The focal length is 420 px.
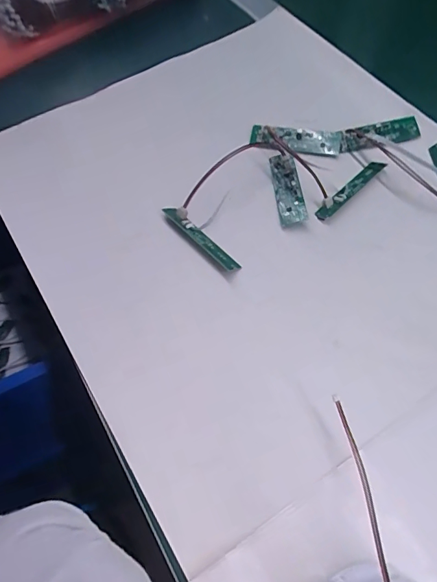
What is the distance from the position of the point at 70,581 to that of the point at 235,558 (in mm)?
131

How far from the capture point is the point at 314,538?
242mm

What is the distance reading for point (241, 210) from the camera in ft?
1.152

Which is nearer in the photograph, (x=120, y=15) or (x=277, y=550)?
(x=277, y=550)

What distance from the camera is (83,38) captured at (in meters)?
0.511

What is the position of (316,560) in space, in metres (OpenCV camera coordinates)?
(0.055, 0.152, 0.237)

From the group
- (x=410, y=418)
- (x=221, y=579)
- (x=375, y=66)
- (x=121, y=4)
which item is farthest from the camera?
(x=375, y=66)

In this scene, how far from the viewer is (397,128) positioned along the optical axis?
398 mm

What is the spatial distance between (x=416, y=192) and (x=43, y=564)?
36.7 centimetres

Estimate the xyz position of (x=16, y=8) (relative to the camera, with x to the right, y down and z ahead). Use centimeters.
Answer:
(-22.8, -32.0, 47.5)

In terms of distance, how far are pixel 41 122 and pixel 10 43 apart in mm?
123

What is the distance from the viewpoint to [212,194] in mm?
350

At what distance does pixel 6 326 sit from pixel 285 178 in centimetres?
68.3

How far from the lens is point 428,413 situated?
27.8cm

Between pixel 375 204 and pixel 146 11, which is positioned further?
pixel 146 11

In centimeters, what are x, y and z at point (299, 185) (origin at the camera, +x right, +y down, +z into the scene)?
(7.0, -9.2, 36.4)

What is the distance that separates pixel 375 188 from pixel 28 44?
1.364 ft

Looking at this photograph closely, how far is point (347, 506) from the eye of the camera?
0.249m

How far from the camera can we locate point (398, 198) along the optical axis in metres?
0.364

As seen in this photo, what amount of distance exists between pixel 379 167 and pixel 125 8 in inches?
15.48

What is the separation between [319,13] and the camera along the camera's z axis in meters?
1.001

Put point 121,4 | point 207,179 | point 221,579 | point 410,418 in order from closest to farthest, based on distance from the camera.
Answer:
point 221,579 < point 410,418 < point 207,179 < point 121,4

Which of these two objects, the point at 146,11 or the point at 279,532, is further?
the point at 146,11
